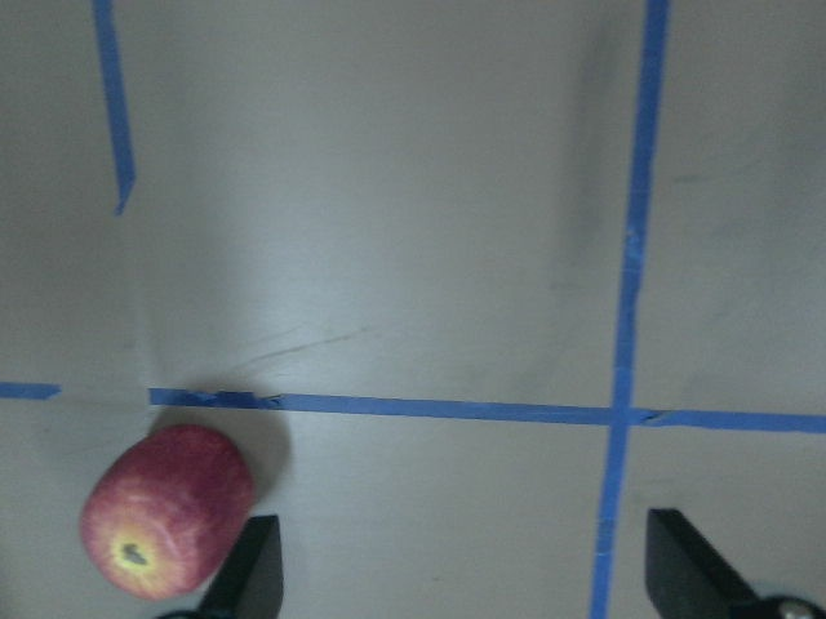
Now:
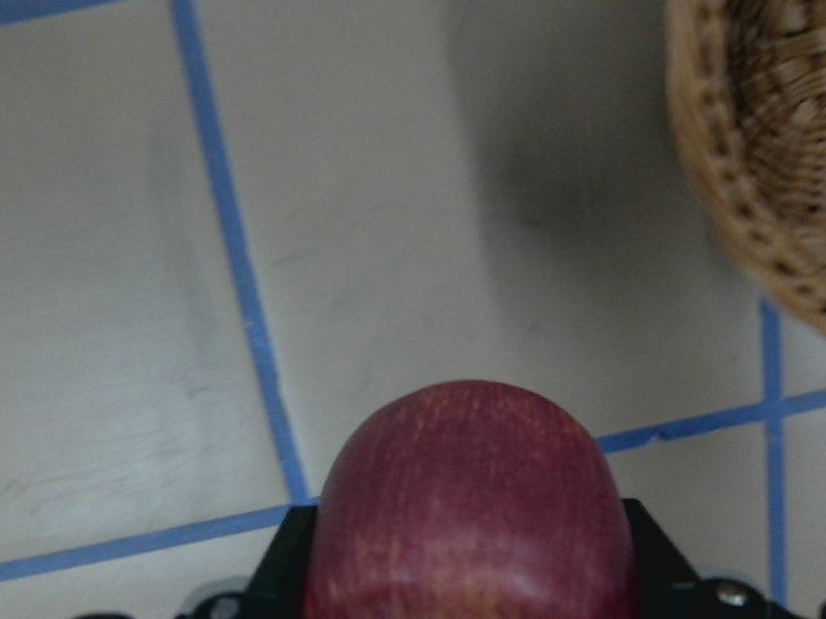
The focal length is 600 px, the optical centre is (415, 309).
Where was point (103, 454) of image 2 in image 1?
[458, 324]
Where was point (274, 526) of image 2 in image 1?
[586, 424]
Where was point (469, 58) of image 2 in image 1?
out of view
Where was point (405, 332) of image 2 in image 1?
[775, 270]
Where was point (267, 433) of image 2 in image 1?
[611, 338]
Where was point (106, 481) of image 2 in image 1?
[453, 349]
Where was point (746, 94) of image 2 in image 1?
out of view
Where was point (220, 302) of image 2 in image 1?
[609, 206]
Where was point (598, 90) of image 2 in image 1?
out of view
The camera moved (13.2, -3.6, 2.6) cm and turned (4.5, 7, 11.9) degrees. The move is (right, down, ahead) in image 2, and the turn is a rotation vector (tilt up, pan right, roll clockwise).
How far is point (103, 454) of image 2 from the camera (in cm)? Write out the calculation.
In image 1: (458, 324)
Lens distortion: small
With the camera's turn undone = (458, 324) rotated by (-4.5, -7, -11.9) degrees = (392, 369)
Shift in x = 392 - 103 = 289 px
Pixels from centre = 392 - 415 = -23 px
Depth = (focal length · move right - pixels from centre · move ahead) / shift = (600 · 13.2 - (-23) · 2.6) / 289 = (7920 - (-59.8)) / 289 = 7979.8 / 289 = 27.6 cm
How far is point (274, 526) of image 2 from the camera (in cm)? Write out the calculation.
In image 1: (586, 424)
Lens distortion: small
With the camera's turn undone = (586, 424) rotated by (-4.5, -7, -11.9) degrees = (536, 439)
Shift in x = 536 - 274 = 262 px
Pixels from centre = 536 - 415 = 121 px
Depth = (focal length · move right - pixels from centre · move ahead) / shift = (600 · 13.2 - 121 · 2.6) / 262 = (7920 - 314.6) / 262 = 7605.4 / 262 = 29.0 cm
